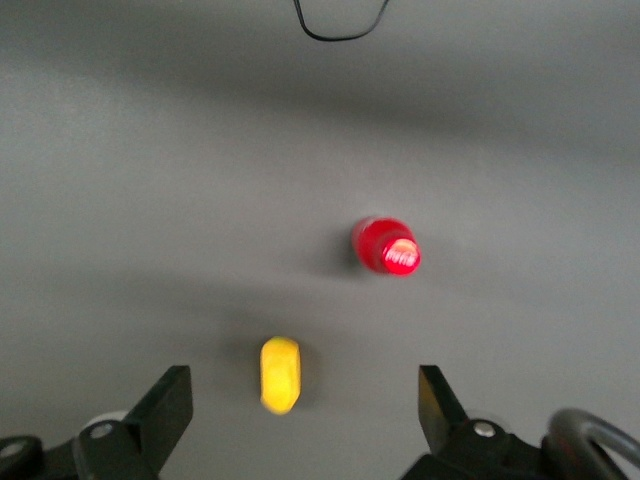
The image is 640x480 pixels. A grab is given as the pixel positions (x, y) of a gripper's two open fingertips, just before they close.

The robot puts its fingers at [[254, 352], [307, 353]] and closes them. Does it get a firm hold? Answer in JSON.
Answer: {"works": true}

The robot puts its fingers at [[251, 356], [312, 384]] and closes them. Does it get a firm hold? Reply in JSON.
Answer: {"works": true}

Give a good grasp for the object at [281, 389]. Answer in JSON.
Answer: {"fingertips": [[254, 371], [309, 369]]}

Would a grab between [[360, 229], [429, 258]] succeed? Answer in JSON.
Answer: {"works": true}

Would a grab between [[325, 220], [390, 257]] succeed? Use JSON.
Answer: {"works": false, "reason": "finger_hits_object"}

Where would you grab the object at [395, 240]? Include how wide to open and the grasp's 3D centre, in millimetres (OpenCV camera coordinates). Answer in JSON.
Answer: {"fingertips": [[372, 283], [406, 213]], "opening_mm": 58, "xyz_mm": [48, 6, 287]}

